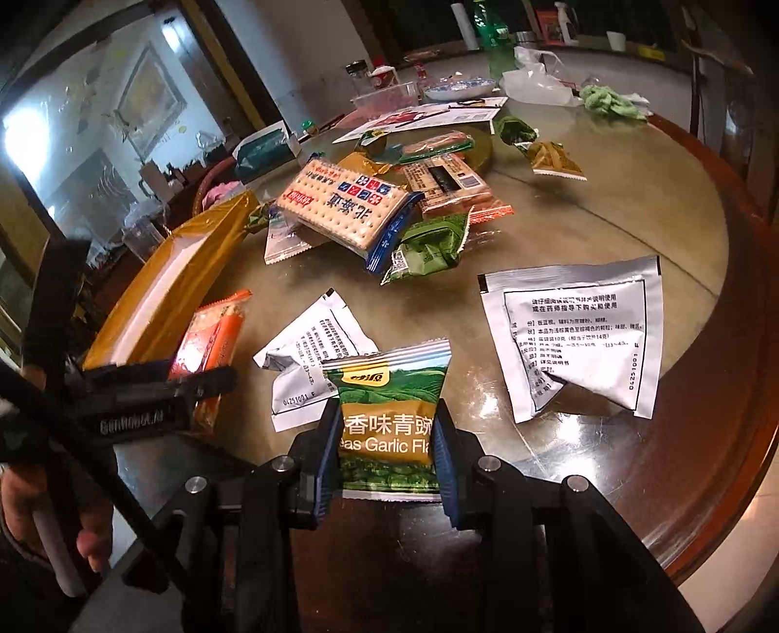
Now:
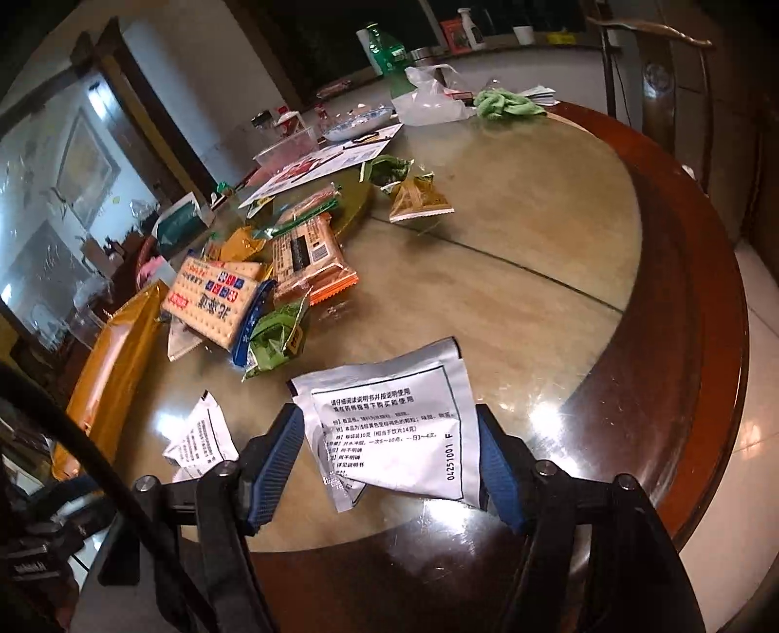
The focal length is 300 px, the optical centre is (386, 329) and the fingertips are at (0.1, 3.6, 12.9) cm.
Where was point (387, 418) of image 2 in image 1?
[585, 323]
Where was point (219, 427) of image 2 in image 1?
[350, 327]
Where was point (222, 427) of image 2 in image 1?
[354, 328]
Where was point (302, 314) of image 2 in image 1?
[467, 227]
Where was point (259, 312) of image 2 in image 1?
[405, 221]
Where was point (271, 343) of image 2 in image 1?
[428, 248]
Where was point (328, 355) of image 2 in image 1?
[465, 279]
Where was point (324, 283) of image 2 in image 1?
[479, 208]
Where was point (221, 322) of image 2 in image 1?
[358, 223]
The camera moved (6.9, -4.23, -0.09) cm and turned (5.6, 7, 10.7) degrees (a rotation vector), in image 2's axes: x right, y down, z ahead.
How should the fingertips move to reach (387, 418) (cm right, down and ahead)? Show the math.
Same point in image 1: (585, 323)
Lens distortion: too large to triangulate
Depth by eye ~ 11.7 cm
Right of the camera = (x - centre x) * depth / focal length = (387 - 386) * 11.7 / 300 = 0.0 cm
Down from the camera = (y - centre y) * depth / focal length = (418 - 329) * 11.7 / 300 = 3.5 cm
Offset = (right, down, depth) - fingertips = (0.0, 3.5, 11.7) - (0.1, 3.6, 12.9) = (-0.1, -0.1, -1.2) cm
If I closed now, would that point be between the fingertips? yes
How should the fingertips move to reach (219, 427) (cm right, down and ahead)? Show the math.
Same point in image 1: (350, 327)
Lens distortion: too large to triangulate
Depth by eye ~ 16.5 cm
Right of the camera ~ -10.8 cm
Down from the camera ~ 6.3 cm
Offset = (right, down, depth) - fingertips = (-10.8, 6.3, 16.5) - (0.1, 3.6, 12.9) = (-10.9, 2.7, 3.6) cm
If I closed now, would that point be between the fingertips? no
